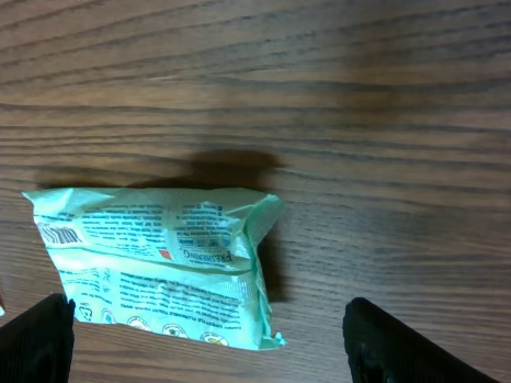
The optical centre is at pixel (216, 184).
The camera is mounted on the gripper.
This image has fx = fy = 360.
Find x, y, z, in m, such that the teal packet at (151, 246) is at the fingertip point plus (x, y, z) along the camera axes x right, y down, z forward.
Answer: [-0.027, -0.009, 0.055]
